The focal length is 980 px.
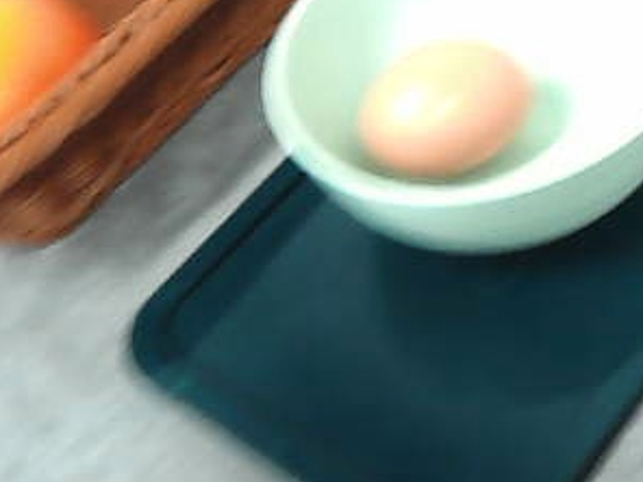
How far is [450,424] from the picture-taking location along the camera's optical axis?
283mm

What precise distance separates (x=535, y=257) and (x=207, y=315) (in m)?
0.112

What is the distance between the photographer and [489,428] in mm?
277

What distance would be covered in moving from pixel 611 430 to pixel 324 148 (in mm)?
123

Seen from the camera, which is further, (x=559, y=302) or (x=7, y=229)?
(x=7, y=229)

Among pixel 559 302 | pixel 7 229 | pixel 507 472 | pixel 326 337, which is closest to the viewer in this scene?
pixel 507 472

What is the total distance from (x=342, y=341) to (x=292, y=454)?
4.3 centimetres

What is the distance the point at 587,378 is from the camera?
0.277 metres

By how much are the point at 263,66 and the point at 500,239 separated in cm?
17.4

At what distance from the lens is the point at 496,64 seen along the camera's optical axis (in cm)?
31.9

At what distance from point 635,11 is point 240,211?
15.2 cm

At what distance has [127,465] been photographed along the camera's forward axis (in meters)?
0.316

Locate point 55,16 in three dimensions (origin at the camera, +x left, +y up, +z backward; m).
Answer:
(0.093, 0.079, -0.383)

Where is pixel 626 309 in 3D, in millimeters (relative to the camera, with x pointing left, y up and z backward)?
(-92, -20, -287)

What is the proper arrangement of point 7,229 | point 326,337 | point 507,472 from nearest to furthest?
point 507,472 → point 326,337 → point 7,229

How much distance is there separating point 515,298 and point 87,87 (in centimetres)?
15.4

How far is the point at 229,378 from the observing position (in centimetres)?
32.0

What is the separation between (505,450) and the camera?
271mm

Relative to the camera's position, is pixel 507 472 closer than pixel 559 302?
Yes

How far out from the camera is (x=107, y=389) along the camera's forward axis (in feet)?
1.110

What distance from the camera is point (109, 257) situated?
1.238 feet

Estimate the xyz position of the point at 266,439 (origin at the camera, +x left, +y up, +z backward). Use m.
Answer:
(0.017, -0.060, -0.296)
